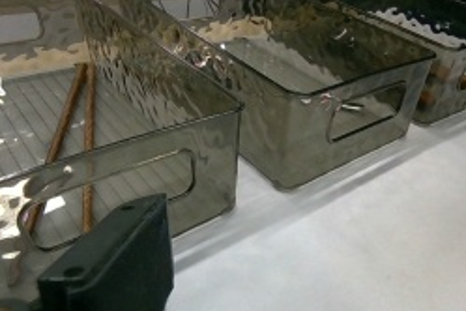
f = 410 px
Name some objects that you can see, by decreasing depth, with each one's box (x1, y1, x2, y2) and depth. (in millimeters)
1. brown wooden stick: [26, 64, 88, 234]; 334 mm
2. brown wooden stick: [82, 64, 95, 232]; 334 mm

